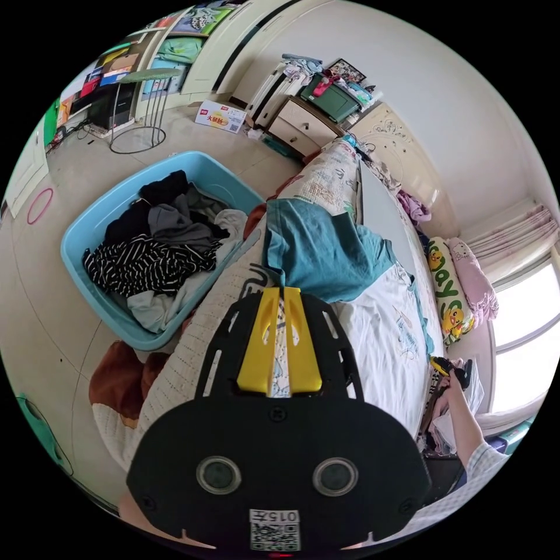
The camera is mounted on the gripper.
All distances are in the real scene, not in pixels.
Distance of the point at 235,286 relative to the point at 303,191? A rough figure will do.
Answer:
271 millimeters
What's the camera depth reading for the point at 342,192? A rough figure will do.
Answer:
431 millimeters
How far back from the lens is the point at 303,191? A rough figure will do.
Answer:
323 millimeters
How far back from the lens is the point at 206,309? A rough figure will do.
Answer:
170 millimeters
